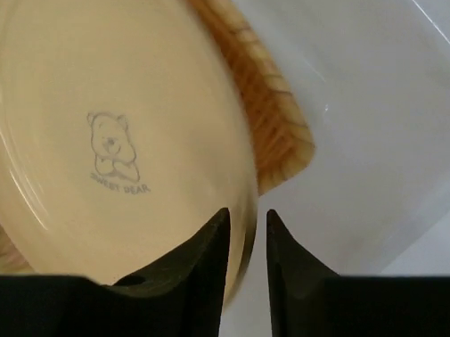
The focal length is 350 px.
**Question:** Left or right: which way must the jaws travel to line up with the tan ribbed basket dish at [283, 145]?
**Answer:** Right

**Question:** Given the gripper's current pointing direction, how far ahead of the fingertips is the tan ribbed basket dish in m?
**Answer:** Around 0.074 m

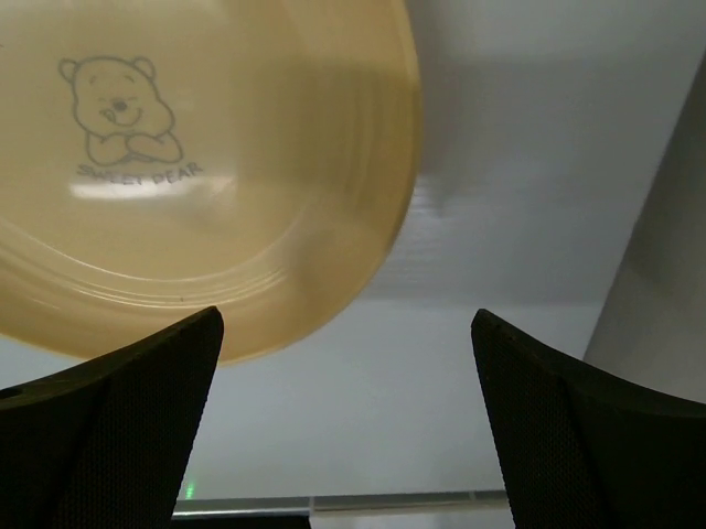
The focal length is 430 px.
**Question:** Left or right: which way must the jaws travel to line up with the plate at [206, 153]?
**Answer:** Left

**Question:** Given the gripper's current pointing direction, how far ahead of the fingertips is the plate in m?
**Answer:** Around 0.046 m

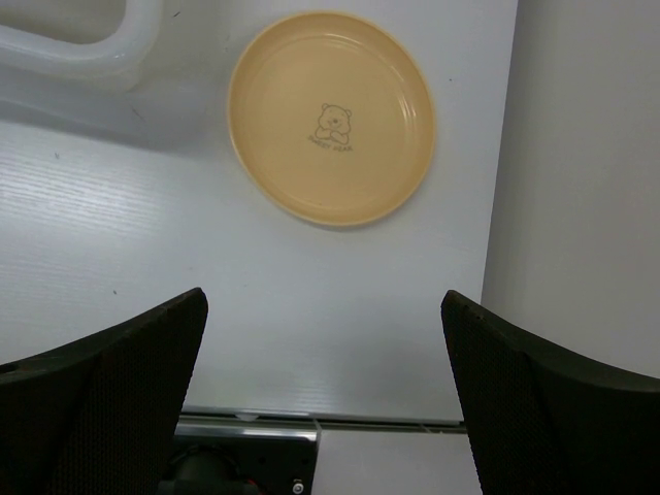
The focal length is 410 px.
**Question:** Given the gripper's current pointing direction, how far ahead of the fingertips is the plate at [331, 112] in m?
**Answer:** Around 0.265 m

